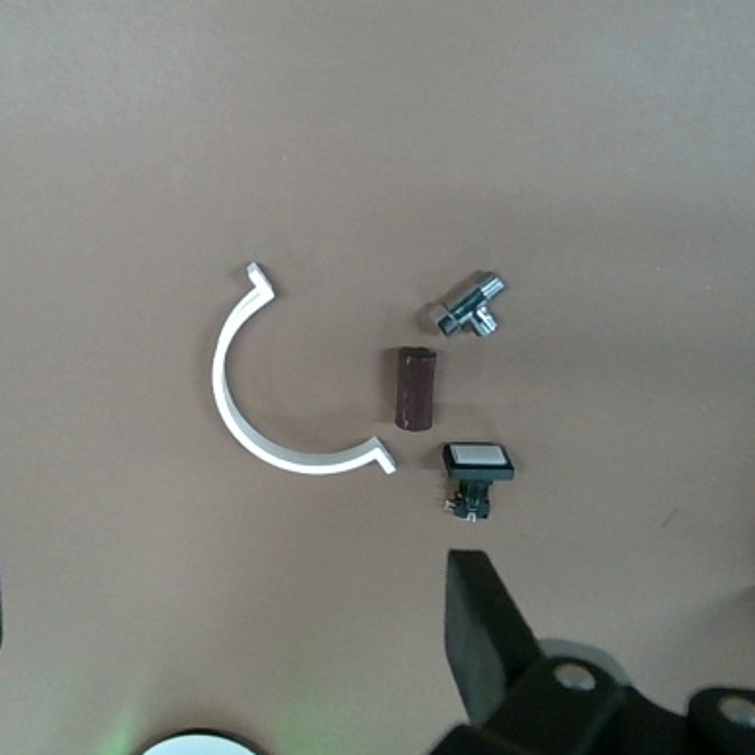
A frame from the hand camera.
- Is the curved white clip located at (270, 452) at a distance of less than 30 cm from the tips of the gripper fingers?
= No
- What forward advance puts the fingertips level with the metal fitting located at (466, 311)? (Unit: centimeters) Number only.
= 41.3
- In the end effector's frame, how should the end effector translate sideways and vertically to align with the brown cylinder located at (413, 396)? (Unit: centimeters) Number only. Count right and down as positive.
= [+12.0, +4.4]
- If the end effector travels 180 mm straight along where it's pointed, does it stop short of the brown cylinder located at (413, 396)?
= Yes
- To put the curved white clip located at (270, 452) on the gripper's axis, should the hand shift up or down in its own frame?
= down
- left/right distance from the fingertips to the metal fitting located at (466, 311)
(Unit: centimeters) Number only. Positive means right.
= +15.8
